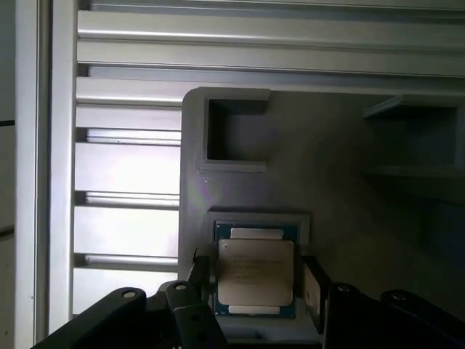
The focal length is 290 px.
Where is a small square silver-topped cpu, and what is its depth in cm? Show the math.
Position in the image: (256, 268)
Opposite edges: (217, 274), (293, 275)
Apparent size = √((293 − 217)² + (275 − 274)²) = 76 px
Actual size ≈ 4.2 cm
Depth = focal length × actual size / apparent size = 290 × 4.2 / 76 = 16.0 cm
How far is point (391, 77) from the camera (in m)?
0.175
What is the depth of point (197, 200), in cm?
17.1
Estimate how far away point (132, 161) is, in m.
0.178
